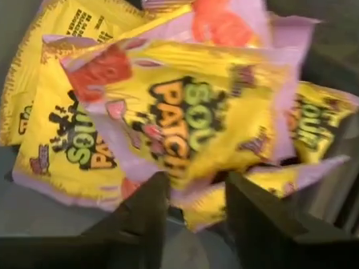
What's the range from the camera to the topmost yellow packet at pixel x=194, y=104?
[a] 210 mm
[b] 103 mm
[b]
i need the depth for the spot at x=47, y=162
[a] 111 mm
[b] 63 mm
[a]
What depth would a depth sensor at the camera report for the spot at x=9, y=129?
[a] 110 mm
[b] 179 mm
[a]
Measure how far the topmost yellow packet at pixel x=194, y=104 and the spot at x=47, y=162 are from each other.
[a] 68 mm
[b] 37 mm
[a]
